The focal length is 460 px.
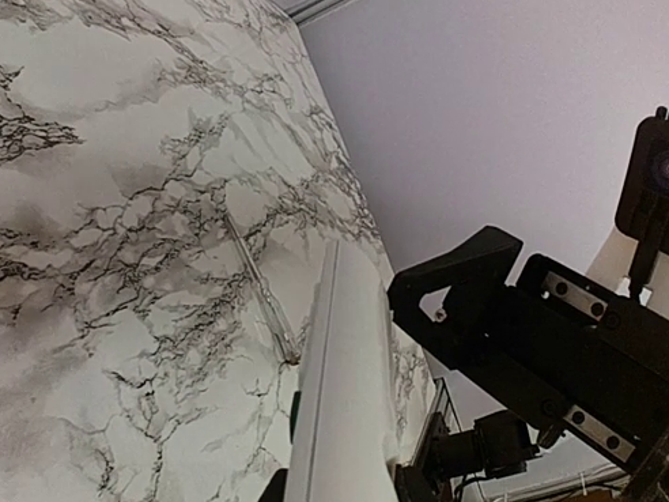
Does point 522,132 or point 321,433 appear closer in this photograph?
point 321,433

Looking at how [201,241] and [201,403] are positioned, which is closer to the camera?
[201,403]

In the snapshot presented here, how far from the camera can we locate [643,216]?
0.496 ft

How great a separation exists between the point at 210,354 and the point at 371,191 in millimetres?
560

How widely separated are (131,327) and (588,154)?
71.4 cm

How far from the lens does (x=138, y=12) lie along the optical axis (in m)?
0.33

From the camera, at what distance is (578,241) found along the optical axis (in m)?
0.69

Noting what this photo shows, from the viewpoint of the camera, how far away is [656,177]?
144mm

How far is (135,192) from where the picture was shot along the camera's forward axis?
26.8cm

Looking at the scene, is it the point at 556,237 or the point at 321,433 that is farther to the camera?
the point at 556,237

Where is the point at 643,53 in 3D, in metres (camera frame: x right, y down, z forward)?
(0.529, -0.338, 0.613)

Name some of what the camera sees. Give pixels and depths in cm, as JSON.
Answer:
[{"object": "remote control", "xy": [337, 418], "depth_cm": 7.8}]

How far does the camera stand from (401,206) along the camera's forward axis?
778 mm

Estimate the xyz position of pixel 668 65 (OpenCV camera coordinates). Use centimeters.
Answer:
(57.2, -31.8, 59.9)

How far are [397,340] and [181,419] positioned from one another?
17.42 inches

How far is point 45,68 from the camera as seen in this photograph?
0.722ft

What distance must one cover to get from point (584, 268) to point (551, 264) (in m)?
0.58

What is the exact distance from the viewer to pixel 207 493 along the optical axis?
0.23 metres
